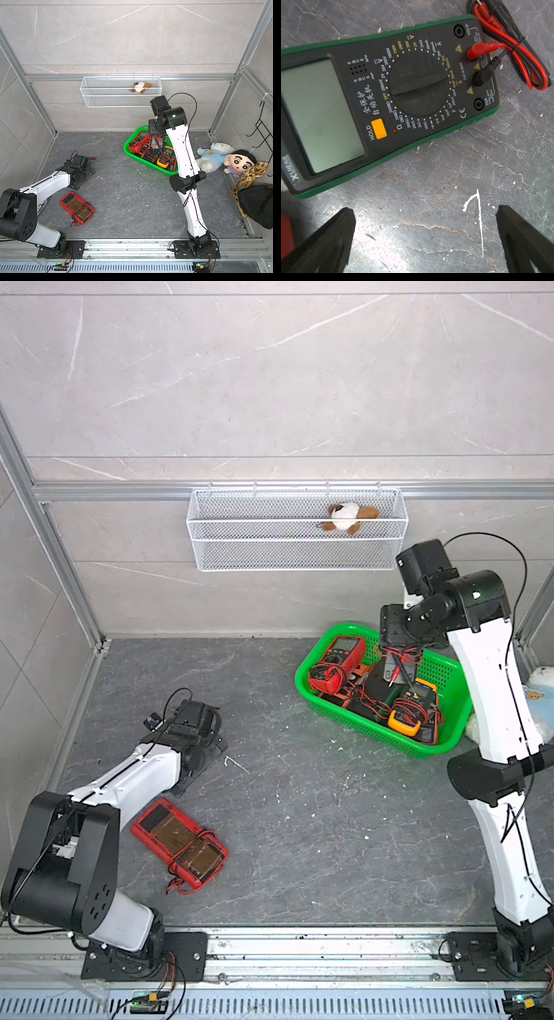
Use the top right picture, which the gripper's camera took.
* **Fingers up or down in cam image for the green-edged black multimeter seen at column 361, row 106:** up
